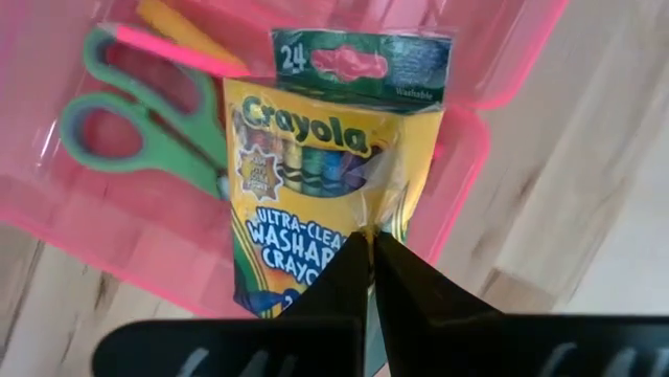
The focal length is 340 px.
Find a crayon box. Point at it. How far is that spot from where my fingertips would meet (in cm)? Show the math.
Where the fingertips would meet: at (373, 246), depth ~ 10.9 cm
Crayon box: at (332, 127), depth ~ 10.1 cm
Forward = object depth - fingertip depth = 10.1 - 10.9 = -0.8 cm
Right of the fingertips ~ -1.3 cm
Down from the fingertips ~ -3.7 cm
Total distance = sqrt(forward**2 + right**2 + down**2) = sqrt((-0.8)**2 + (-1.3)**2 + (-3.7)**2) = 4.0 cm
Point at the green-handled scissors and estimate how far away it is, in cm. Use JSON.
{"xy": [165, 155], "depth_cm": 16.7}
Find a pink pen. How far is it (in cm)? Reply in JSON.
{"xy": [131, 36], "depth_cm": 16.0}
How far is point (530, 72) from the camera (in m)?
0.160
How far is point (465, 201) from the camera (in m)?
0.166
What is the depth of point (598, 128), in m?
0.160
